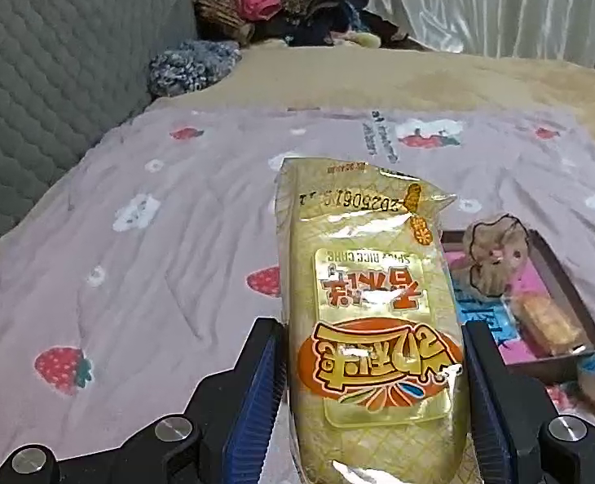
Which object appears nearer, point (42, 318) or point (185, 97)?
point (42, 318)

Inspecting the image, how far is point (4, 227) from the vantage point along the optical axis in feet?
2.390

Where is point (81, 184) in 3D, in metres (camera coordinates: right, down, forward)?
(-0.363, -0.087, 0.781)

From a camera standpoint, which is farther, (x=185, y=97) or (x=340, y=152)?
(x=185, y=97)

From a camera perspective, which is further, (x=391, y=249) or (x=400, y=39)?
(x=400, y=39)

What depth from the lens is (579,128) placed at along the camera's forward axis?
961mm

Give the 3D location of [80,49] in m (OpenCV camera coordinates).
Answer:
(-0.493, -0.405, 0.980)

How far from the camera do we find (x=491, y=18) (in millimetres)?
2454

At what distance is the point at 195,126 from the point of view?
1.001 meters

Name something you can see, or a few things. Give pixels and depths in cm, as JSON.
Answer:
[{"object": "snack packet", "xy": [372, 337], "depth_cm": 10.6}]

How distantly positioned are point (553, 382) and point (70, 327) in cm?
50.3

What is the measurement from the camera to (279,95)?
1.238 meters

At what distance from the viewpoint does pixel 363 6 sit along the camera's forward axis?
2210 mm

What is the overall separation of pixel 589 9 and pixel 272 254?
112.36 inches

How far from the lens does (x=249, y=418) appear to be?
9.2 cm

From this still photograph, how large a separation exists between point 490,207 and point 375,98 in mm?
590

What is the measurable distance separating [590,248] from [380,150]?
0.414 m

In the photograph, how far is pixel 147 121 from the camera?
3.331ft
